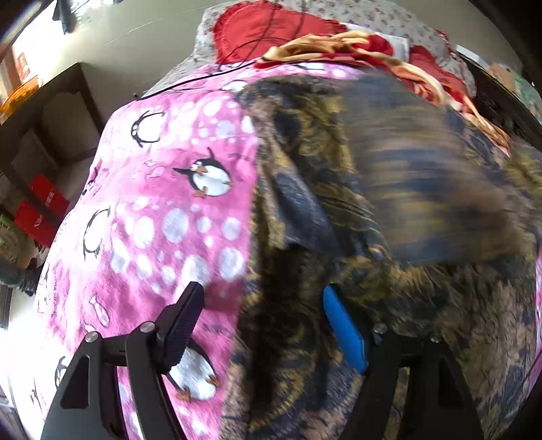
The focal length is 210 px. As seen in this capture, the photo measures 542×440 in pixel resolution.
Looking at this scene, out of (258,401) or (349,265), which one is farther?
(349,265)

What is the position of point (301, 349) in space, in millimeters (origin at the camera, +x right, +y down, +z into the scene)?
(22, 68, 104)

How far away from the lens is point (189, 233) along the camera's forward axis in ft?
0.443

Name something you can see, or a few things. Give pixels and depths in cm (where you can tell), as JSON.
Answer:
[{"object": "pink penguin-print blanket", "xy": [162, 209], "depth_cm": 13.9}, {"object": "dark brown-and-gold patterned garment", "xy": [390, 202]}, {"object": "red cushion", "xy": [263, 30]}]

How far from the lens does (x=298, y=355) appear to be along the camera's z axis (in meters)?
0.102

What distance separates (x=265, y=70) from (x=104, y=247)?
27.9cm

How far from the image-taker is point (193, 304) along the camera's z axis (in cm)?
9.9

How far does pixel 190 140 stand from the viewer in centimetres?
17.8

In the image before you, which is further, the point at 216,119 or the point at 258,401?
the point at 216,119

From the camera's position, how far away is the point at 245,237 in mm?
140

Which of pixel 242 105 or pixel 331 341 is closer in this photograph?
pixel 331 341

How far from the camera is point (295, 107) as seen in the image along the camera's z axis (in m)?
0.140

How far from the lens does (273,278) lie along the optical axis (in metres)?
0.118

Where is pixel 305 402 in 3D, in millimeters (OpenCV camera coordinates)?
(25, 99, 88)

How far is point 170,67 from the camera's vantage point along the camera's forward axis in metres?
0.833

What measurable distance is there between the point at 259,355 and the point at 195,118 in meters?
0.213

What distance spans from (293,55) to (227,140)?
0.593 feet

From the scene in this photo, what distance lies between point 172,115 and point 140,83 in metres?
1.247
